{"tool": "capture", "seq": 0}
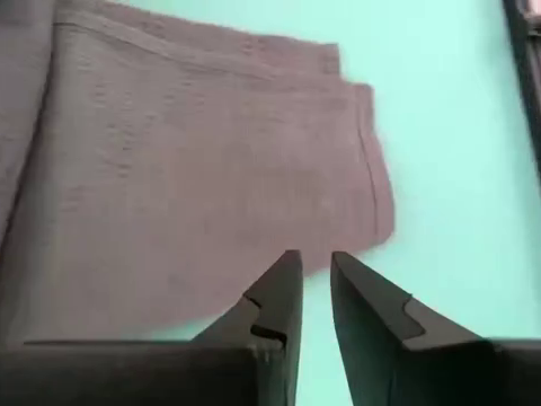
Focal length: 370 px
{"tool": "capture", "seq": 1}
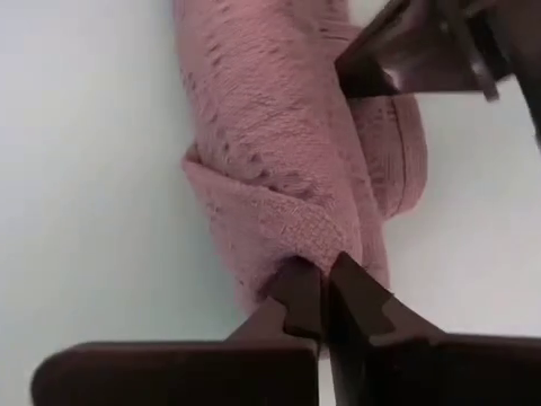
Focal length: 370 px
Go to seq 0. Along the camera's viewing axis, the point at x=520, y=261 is 29.1cm out.
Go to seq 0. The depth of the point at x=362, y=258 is 24.4cm.
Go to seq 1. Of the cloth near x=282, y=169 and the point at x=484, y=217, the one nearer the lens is the cloth near x=282, y=169.
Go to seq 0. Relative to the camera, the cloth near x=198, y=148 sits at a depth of 22.2cm.
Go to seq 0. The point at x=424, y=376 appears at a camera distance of 5.1cm.
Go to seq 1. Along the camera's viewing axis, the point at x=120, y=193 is 19.2cm out.
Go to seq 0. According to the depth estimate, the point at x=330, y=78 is 27.2cm from the camera.
